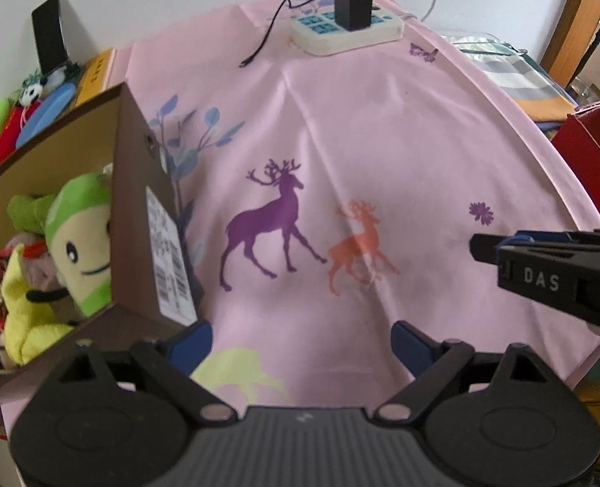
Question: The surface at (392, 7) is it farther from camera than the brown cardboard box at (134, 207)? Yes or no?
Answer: yes

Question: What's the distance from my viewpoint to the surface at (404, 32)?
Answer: 397 millimetres

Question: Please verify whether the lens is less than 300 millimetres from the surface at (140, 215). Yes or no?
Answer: yes

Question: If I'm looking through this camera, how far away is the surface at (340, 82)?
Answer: 338 millimetres

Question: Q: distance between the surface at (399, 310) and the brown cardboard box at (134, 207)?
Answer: 199 millimetres

